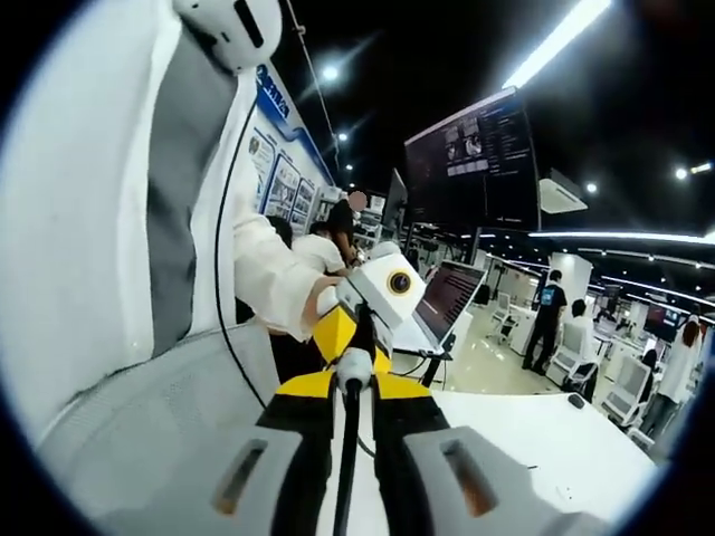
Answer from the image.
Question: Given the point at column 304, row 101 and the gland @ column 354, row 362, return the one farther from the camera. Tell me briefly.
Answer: Farther: the point at column 304, row 101

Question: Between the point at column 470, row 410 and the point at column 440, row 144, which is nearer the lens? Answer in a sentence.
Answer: It's the point at column 470, row 410.

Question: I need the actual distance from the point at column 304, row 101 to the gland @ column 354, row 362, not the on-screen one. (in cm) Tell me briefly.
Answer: About 336.3 cm, straight-line.

